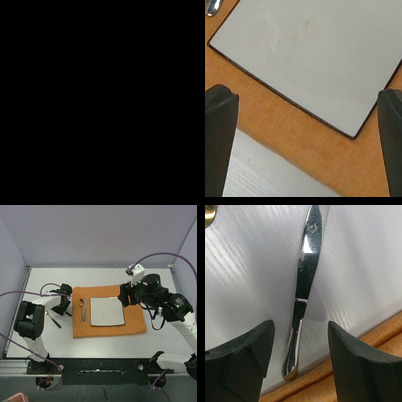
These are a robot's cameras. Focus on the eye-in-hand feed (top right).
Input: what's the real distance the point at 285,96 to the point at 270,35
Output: roughly 8.1 cm
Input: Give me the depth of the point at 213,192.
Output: roughly 12.2 cm
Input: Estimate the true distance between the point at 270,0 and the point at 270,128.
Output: roughly 16.2 cm
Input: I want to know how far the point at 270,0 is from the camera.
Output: roughly 49.4 cm
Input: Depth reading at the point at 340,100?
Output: roughly 47.9 cm
